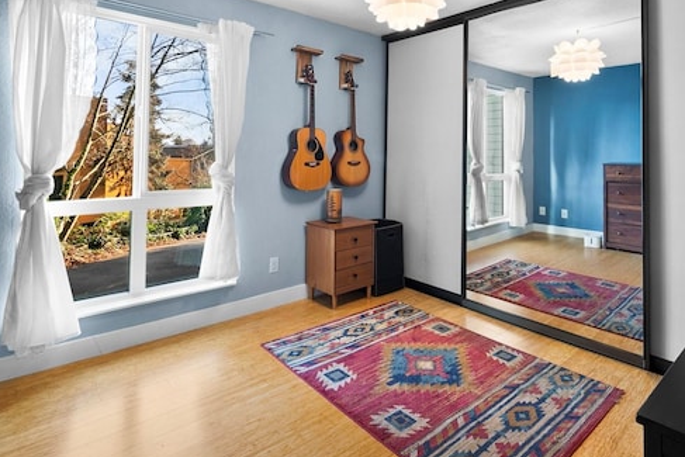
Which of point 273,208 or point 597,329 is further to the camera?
point 273,208

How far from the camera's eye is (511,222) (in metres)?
3.21

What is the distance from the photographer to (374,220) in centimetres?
405

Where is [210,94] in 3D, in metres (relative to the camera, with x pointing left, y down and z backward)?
(0.99, -1.01, -3.01)

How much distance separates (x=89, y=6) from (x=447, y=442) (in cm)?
306

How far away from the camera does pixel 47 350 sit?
250cm

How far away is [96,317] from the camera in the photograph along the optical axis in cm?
266

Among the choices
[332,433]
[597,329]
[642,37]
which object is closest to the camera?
[332,433]

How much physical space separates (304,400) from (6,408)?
1464mm

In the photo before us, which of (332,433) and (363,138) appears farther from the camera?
(363,138)

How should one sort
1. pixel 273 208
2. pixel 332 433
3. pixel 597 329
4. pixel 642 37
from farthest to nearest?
1. pixel 273 208
2. pixel 597 329
3. pixel 642 37
4. pixel 332 433

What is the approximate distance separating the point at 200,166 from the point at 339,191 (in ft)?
3.80

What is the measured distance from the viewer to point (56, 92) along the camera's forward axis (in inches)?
91.2

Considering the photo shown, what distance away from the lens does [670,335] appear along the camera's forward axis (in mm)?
2357

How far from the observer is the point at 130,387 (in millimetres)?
2314

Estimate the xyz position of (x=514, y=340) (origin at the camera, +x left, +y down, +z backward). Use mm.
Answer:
(-1200, 777, -2817)

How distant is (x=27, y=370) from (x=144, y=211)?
110 cm

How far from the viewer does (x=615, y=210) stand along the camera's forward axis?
2526 mm

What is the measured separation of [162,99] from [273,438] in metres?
2.31

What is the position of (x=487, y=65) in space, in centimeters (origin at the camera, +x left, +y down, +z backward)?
(-118, -133, -316)

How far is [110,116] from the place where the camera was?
2.69 m

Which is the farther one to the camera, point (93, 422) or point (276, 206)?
point (276, 206)

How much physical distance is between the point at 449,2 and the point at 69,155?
285 cm
